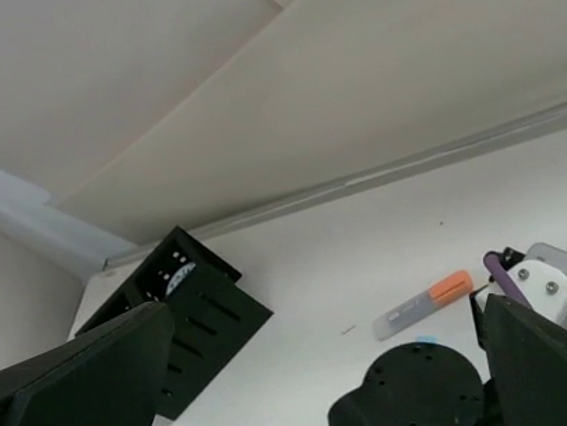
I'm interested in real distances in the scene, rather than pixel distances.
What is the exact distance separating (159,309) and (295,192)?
720 mm

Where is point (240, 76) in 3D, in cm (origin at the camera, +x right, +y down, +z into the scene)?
(-4.9, -16.0, 66.6)

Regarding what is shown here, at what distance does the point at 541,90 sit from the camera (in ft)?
2.051

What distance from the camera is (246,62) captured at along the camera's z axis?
2.116 ft

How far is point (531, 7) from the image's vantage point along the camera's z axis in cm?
53.7

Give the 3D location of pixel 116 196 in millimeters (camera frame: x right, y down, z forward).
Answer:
(-273, -27, 948)

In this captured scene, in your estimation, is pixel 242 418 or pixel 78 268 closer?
pixel 242 418

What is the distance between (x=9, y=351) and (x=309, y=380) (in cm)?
60.2

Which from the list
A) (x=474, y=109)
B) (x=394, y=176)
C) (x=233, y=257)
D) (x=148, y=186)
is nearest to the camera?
(x=474, y=109)

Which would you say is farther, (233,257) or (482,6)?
(233,257)

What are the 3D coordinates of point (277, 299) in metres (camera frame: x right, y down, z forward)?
(-0.007, 0.113, 0.724)

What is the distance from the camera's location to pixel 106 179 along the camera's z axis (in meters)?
0.909

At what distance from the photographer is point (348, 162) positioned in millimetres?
783

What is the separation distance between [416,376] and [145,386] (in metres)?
0.150

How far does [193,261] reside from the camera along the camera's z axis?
717mm

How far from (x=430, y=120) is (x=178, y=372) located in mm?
441

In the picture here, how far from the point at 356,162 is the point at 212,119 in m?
0.205

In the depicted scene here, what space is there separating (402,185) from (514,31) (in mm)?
230

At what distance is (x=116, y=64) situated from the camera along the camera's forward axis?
694 mm

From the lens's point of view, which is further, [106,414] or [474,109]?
[474,109]

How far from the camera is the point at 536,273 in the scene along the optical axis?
267 millimetres

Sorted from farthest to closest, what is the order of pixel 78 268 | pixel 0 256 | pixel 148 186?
pixel 78 268
pixel 0 256
pixel 148 186

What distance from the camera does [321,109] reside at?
0.696 metres
